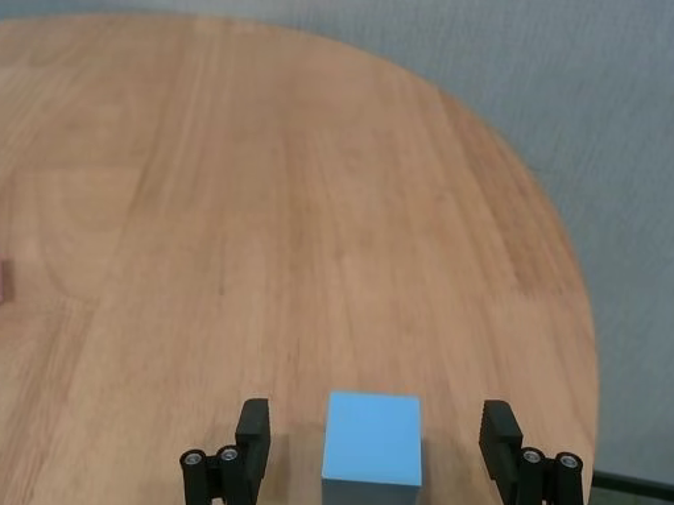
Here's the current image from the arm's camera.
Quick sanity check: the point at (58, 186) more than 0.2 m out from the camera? yes
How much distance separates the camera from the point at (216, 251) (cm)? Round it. 26 cm
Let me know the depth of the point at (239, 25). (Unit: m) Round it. 0.47 m
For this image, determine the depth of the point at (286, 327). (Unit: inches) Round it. 9 in
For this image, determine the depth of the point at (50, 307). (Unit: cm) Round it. 23 cm
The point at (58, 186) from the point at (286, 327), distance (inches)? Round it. 7 in
